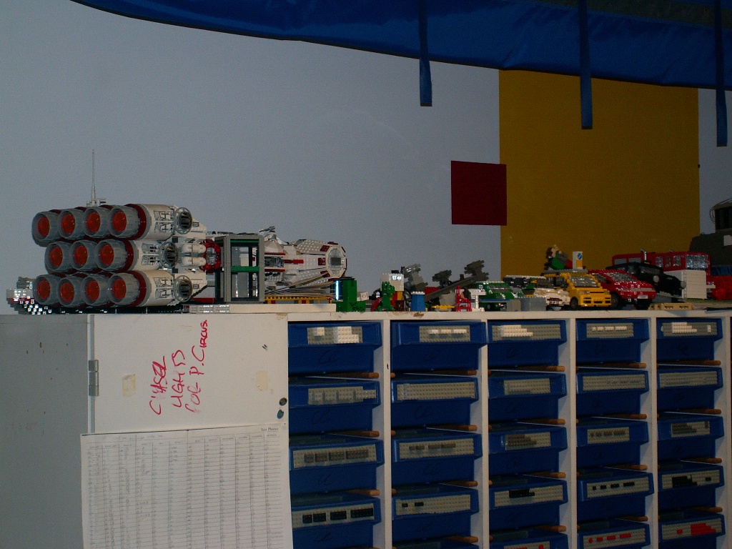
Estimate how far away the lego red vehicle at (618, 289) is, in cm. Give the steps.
Edge pixels: (588, 271), (655, 295)
Actual size ≈ 17.1 cm
Size in pixels = √((655 - 588)² + (295 - 271)²) = 71 px
Focal length ≈ 1460 px
Distance from the camera = focal length · actual size / size in pixels = 1460 · 17.1 / 71 = 351.6 cm
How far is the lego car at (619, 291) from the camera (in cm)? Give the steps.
Edge pixels: (588, 271), (655, 297)
Actual size ≈ 17.2 cm
Size in pixels = √((655 - 588)² + (297 - 271)²) = 72 px
Distance from the camera = focal length · actual size / size in pixels = 1460 · 17.2 / 72 = 348.8 cm
